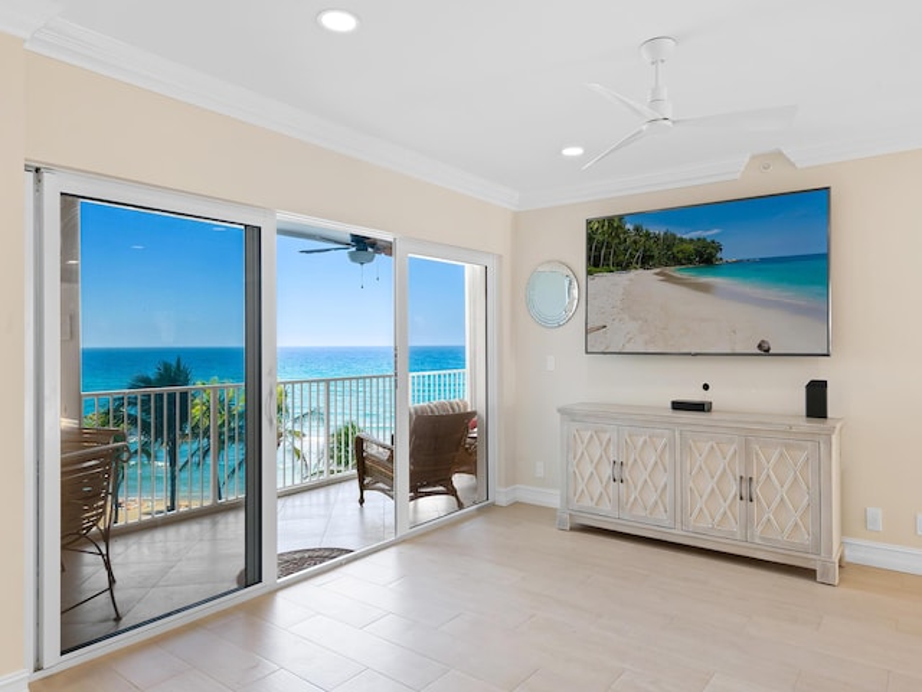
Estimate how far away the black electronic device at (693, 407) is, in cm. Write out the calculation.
Edge pixels: (670, 405), (712, 406)
True size ≈ 28.2 cm
Size in pixels = √((712 - 670)² + (406 - 405)²) = 42 px
Focal length ≈ 590 px
Depth = focal length · true size / size in pixels = 590 · 28.2 / 42 = 396.1 cm
